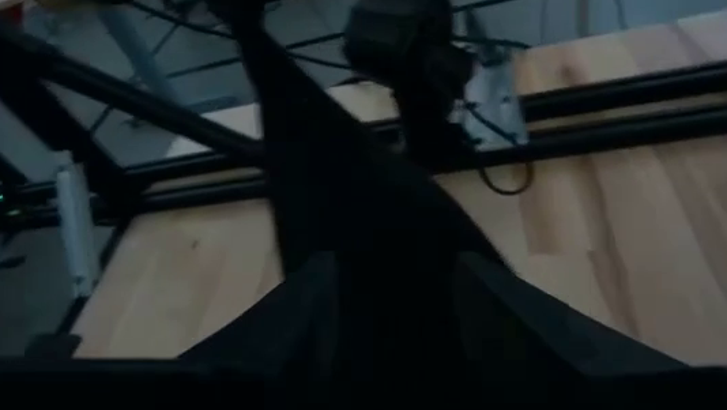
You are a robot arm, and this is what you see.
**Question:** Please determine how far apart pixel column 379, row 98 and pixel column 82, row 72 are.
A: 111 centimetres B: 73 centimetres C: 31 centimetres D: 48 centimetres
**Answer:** C

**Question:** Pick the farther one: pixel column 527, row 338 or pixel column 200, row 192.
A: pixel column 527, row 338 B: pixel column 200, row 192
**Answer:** B

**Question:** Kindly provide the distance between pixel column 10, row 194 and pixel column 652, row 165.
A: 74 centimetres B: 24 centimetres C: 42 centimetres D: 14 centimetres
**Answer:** A

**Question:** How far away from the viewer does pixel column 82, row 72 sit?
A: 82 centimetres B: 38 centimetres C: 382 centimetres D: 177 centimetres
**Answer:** B

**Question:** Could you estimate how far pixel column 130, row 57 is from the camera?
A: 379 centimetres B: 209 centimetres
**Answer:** B

